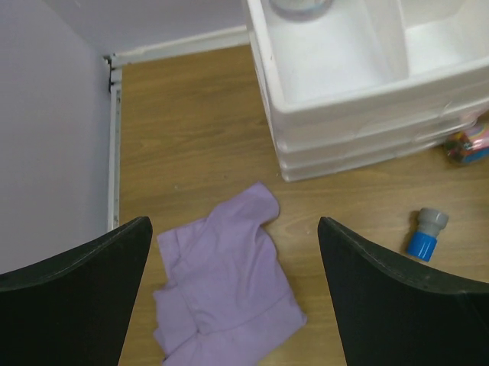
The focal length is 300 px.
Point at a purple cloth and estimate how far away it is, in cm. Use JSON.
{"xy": [228, 308], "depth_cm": 38.0}
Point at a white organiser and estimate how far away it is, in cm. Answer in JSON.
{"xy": [367, 81], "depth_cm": 23.1}
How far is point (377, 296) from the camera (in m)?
0.084
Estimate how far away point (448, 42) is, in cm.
22.8
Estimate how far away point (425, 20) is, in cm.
23.5
